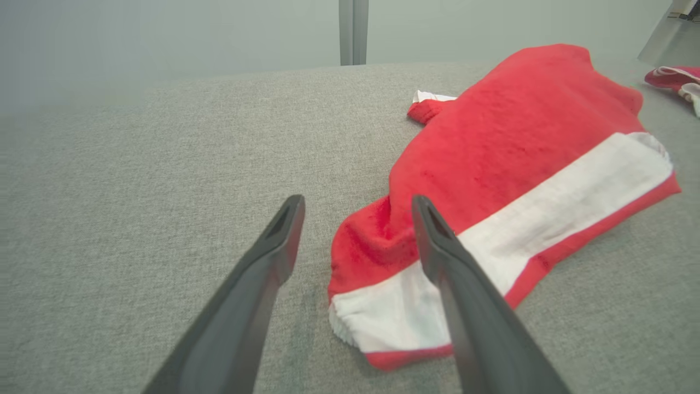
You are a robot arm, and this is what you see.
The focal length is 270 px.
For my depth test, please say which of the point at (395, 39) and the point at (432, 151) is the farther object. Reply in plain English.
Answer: The more distant is the point at (395, 39).
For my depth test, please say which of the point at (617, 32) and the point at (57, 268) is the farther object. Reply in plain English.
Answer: The more distant is the point at (617, 32).
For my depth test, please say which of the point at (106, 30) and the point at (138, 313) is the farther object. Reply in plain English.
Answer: The more distant is the point at (106, 30).
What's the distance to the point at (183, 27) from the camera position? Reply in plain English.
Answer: Approximately 0.553 m.
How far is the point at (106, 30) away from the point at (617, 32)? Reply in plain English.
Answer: They're about 1.349 m apart.
